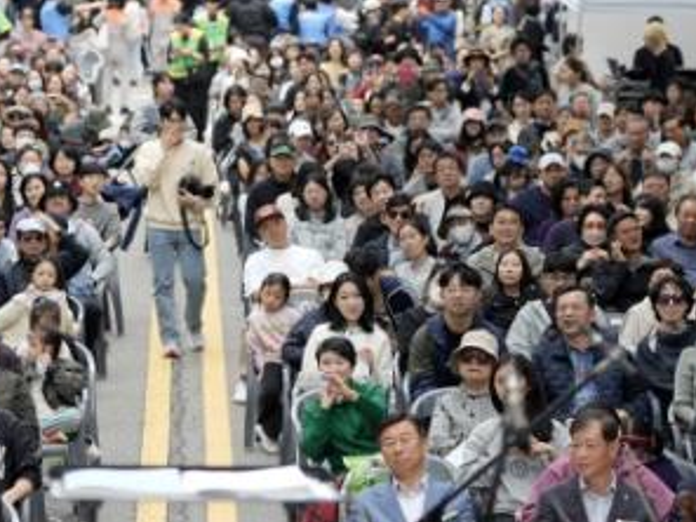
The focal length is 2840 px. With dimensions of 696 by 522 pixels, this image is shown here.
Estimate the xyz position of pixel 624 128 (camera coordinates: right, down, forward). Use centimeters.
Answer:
(221, -107, 2299)

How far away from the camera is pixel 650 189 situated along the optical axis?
19.3 metres

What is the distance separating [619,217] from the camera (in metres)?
16.9

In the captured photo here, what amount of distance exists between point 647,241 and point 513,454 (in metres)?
6.06

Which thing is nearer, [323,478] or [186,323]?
[323,478]

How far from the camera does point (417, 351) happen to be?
13.8 meters

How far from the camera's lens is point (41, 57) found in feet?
107

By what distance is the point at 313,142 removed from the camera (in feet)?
75.4

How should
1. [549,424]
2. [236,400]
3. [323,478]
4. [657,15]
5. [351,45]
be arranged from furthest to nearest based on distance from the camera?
1. [351,45]
2. [657,15]
3. [236,400]
4. [549,424]
5. [323,478]

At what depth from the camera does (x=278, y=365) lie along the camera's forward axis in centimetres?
1481

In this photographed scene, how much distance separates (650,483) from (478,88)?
727 inches

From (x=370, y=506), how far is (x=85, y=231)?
7840mm

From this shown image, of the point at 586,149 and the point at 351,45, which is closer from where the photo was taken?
the point at 586,149

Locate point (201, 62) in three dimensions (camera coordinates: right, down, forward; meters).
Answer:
(-1.65, -2.23, 31.83)

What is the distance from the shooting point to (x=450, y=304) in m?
13.8

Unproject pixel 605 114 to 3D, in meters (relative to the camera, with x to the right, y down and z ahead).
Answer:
(2.16, -1.23, 24.01)

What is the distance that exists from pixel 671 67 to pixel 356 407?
16.4 metres

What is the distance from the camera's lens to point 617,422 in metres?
10.6

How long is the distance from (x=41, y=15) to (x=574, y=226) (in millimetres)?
29130

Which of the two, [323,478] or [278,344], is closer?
[323,478]

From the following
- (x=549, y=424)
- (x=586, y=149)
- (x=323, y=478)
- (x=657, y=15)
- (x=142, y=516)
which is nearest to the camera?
(x=323, y=478)

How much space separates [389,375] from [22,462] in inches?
92.6

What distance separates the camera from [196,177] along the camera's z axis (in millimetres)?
18516
